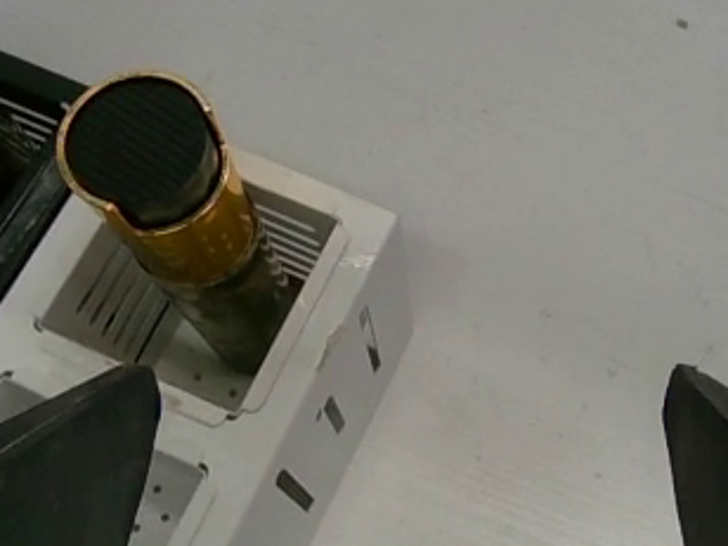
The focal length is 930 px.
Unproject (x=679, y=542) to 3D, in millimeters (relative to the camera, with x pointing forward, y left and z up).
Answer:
(387, -136, -117)

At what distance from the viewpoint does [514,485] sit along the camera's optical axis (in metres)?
0.40

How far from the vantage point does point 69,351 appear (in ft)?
1.01

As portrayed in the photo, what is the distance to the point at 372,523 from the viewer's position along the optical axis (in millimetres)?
405

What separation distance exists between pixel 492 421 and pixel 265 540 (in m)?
0.13

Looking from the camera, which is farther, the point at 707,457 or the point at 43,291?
the point at 43,291

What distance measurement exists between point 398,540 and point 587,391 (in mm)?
108

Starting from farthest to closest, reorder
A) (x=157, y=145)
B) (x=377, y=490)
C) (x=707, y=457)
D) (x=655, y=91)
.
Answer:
1. (x=655, y=91)
2. (x=377, y=490)
3. (x=157, y=145)
4. (x=707, y=457)

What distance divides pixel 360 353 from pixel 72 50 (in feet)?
0.89

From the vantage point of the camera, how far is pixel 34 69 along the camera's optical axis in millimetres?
349

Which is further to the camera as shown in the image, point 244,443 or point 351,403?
point 351,403

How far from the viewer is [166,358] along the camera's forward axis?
414 millimetres

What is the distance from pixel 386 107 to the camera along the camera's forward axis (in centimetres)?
48.2

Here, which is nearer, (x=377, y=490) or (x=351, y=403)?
(x=351, y=403)

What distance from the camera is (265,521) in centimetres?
31.3

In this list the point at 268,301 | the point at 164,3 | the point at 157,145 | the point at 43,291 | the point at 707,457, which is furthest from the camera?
the point at 164,3

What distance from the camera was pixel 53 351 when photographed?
0.31 m

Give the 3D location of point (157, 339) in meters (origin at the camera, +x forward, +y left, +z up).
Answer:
(0.407, 0.088, -0.029)

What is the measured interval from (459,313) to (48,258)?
19.1 cm

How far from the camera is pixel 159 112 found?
0.26 m

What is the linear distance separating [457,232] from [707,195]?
126mm

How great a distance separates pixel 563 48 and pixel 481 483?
232 millimetres

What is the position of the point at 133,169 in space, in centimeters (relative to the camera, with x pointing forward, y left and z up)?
(25.7, 6.2, 2.8)
